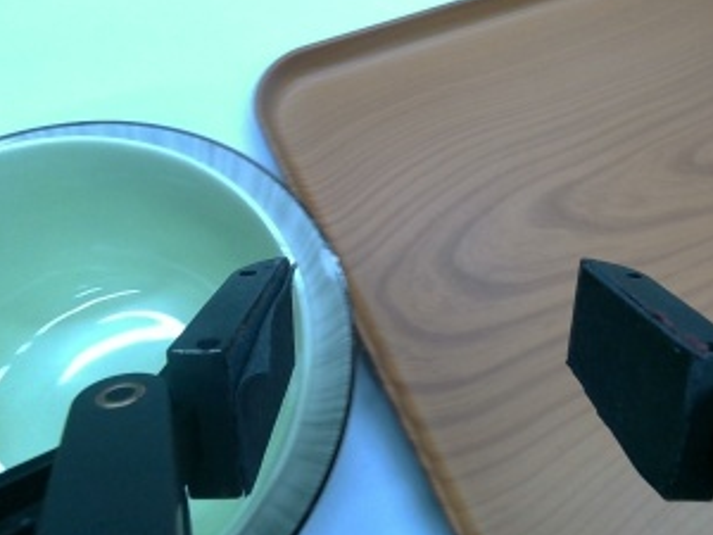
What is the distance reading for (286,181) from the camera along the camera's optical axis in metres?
0.21

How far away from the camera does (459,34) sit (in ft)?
0.85

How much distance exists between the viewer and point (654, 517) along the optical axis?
16.6 cm

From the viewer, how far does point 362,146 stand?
228mm

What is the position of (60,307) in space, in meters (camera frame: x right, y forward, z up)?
(-0.102, 0.183, -0.014)

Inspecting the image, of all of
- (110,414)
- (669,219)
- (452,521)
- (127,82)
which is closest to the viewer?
(110,414)

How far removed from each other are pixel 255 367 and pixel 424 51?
21.6 cm

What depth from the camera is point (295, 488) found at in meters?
0.14

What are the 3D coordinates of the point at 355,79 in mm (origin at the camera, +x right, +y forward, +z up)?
(0, 244, 88)

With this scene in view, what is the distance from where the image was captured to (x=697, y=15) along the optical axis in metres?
0.27

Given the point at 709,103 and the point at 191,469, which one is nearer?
the point at 191,469

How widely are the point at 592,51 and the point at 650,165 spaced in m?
0.07

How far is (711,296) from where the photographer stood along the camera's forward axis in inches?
7.87

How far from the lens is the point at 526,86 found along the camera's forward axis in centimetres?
24.4

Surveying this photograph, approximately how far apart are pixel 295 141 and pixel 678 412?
0.19 metres

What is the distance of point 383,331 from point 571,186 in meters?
0.11

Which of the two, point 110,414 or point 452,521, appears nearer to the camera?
point 110,414
